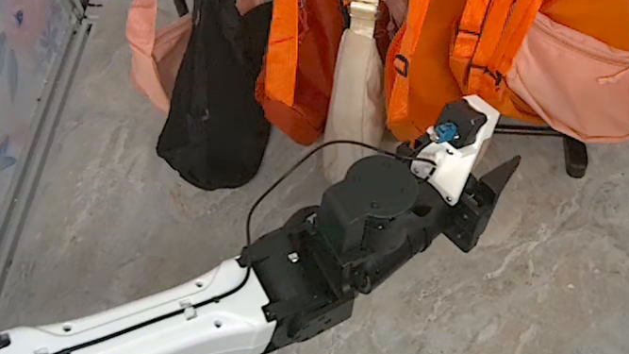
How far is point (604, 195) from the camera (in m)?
0.999
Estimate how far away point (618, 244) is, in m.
0.954
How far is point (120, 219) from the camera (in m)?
0.976
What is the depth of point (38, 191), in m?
1.019
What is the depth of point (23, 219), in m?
0.996
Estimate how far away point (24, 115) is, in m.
1.146
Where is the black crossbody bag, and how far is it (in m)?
(213, 113), 0.843 m
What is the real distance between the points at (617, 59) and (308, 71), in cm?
43.5
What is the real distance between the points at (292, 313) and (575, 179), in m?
0.598
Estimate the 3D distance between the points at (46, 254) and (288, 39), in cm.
44.5
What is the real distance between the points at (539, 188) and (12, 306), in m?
0.719
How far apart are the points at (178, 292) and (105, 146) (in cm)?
59.5
